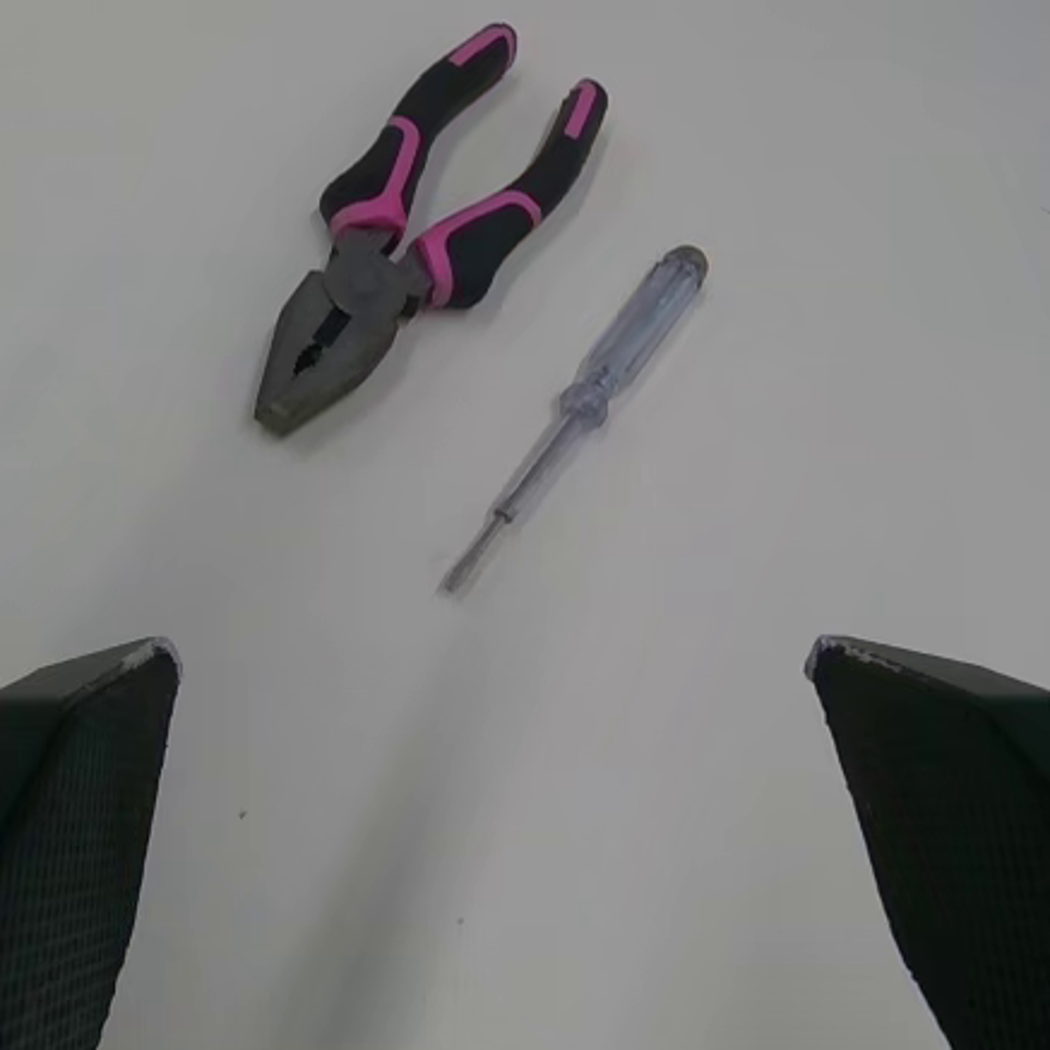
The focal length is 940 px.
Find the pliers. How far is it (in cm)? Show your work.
Pixel: (337, 325)
Edges: (338, 178), (482, 298)
Apparent size = sqrt((482 - 338)^2 + (298 - 178)^2) = 187 px
Actual size ≈ 4.8 cm
Depth = focal length * actual size / apparent size = 940 * 4.8 / 187 = 24.1 cm
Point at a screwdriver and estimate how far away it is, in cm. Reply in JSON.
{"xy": [673, 282], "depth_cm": 26.0}
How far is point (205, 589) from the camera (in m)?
0.208
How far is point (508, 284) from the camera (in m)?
0.258
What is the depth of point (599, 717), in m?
0.219
